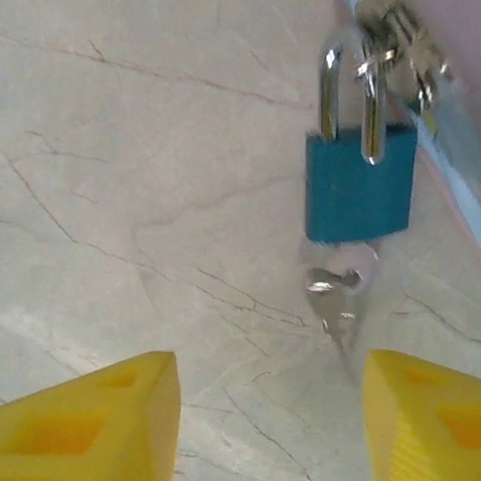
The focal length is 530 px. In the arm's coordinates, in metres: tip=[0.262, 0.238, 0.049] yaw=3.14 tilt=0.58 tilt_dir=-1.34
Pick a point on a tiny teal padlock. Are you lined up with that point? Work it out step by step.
Tiny teal padlock: pixel (358, 165)
Going straight down, the gripper lands at: (293, 335)
Offset right in the image ~ 0.018 m
Offset up in the image ~ 0.040 m
Image right, in the arm's axes = (cos(yaw), sin(yaw)) = (cos(3.14), sin(3.14)) = (-1.000, 0.002)
Image up, in the arm's axes = (-sin(yaw), cos(yaw)) = (-0.002, -1.000)
Move = offset right * image right + offset up * image up = 0.018 * (-1.000, 0.002) + 0.040 * (-0.002, -1.000) = (-0.018, -0.040) m
Goal = tip + move = (0.262, 0.238) + (-0.018, -0.040) = (0.244, 0.198) m
Length of the move = sqrt((-0.018)**2 + (-0.040)**2) = 0.044 m
Lined up (within 0.02 m)? 0.044 >= 0.02, so no
